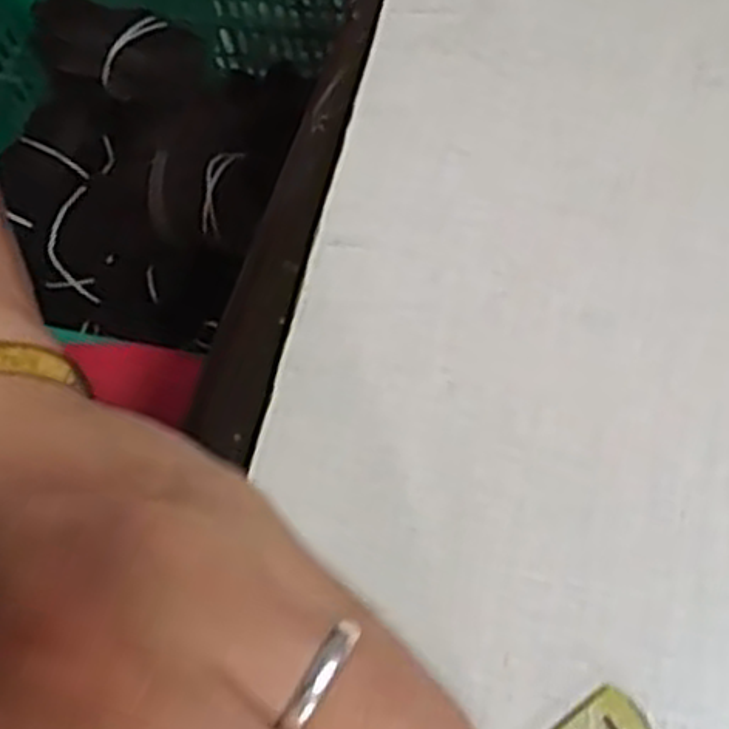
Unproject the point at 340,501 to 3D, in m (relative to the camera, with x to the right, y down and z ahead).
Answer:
(-0.005, 0.030, 0.246)

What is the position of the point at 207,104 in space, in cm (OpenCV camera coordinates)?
(-15.2, -25.5, 101.4)

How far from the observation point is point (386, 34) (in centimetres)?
29.6

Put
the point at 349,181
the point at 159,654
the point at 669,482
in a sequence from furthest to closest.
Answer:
the point at 349,181
the point at 669,482
the point at 159,654

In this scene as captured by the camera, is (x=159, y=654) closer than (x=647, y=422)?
Yes

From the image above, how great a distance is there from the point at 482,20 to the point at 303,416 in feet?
0.426

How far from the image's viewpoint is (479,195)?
0.275 meters

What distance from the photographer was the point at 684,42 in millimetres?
292

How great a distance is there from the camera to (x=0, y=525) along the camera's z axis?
7.44 inches

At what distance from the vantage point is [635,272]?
0.263 m

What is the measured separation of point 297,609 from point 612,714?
0.073m

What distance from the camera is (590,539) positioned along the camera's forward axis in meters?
0.238

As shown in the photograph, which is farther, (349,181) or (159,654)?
(349,181)

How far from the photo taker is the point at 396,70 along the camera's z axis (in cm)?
29.3

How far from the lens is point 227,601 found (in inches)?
7.34

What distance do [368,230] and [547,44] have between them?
0.082 metres

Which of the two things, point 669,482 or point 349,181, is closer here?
point 669,482

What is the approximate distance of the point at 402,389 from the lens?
0.838ft

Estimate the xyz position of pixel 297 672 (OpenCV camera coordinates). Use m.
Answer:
(-0.011, 0.050, 0.187)

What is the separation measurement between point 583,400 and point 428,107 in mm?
94

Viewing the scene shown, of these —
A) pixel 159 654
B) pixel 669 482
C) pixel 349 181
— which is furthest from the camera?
pixel 349 181

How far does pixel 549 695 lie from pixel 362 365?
0.275 feet

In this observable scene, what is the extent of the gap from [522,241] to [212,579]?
124mm
